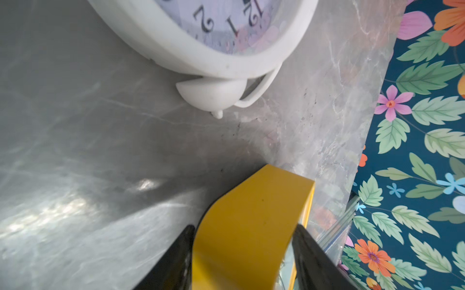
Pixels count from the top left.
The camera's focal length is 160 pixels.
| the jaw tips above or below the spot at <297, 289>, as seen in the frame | above |
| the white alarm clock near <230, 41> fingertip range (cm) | 9.3 |
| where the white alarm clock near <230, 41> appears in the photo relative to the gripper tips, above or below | above |
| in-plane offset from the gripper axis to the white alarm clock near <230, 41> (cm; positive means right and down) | (-0.4, -9.2) |
